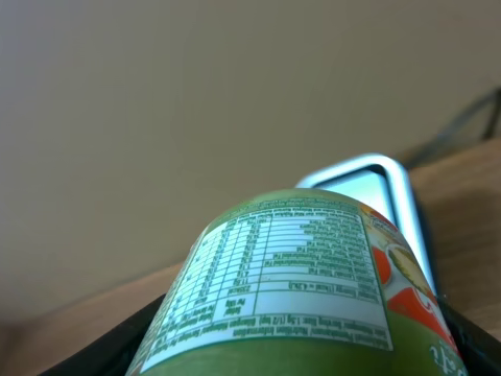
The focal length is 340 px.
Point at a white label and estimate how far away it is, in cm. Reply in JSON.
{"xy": [279, 281], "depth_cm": 6.1}
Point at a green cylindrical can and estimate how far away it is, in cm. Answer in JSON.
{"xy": [300, 298], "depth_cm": 5.8}
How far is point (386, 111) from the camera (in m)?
0.293
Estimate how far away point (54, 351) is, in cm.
51.8
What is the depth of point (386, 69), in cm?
26.5
